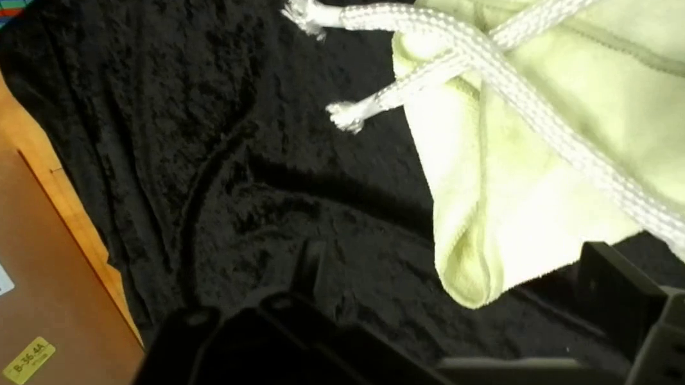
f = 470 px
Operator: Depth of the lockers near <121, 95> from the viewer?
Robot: lockers not found
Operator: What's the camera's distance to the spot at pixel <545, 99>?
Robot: 0.205 m
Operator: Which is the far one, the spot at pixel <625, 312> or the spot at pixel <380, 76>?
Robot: the spot at pixel <380, 76>
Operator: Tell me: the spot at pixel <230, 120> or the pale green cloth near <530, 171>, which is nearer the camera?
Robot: the pale green cloth near <530, 171>
